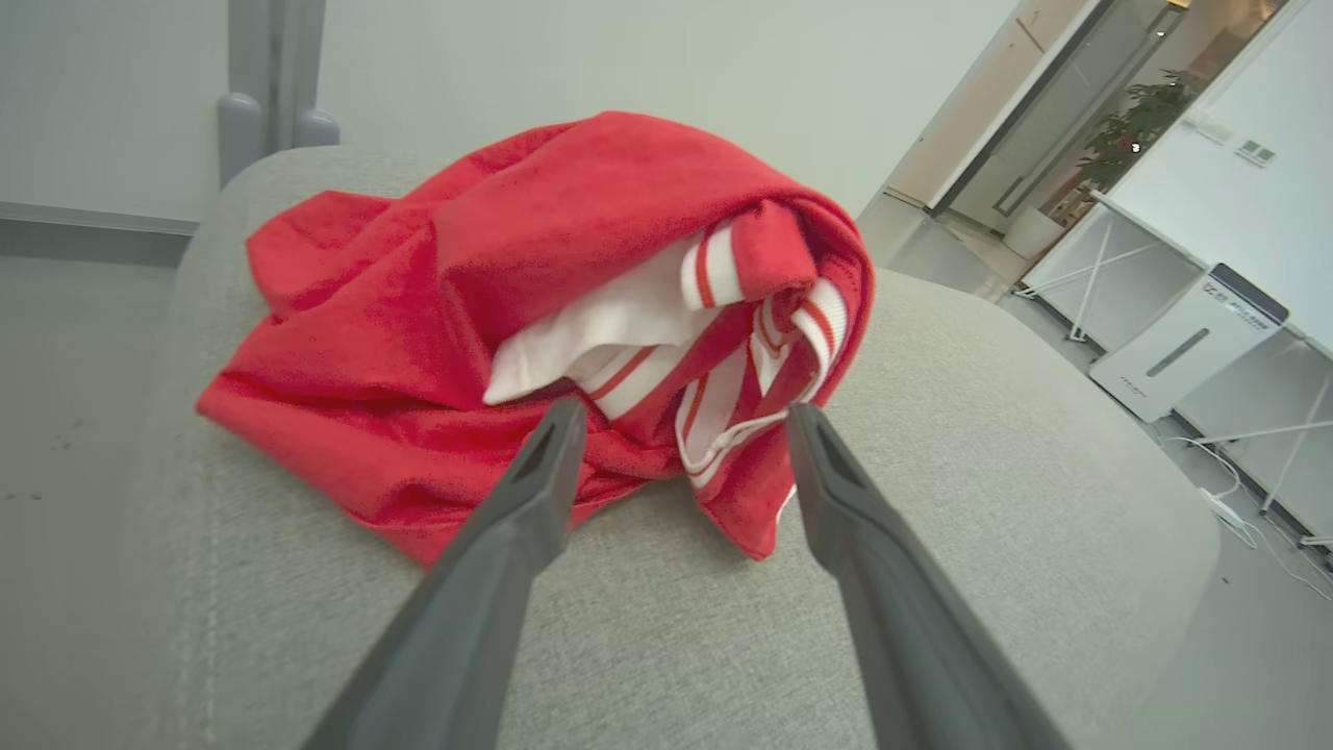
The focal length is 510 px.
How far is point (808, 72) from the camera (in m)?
0.756
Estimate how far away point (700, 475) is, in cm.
17.6
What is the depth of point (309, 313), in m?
0.175
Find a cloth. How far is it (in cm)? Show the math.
Pixel: (608, 267)
Edge pixels: (242, 343), (862, 332)
Size in the image = √((862 − 242)² + (343 − 332)²) = 620 px
Physical size ≈ 20.8 cm
Depth = focal length × physical size ÷ size in the image = 510 × 20.8 ÷ 620 = 17.1 cm
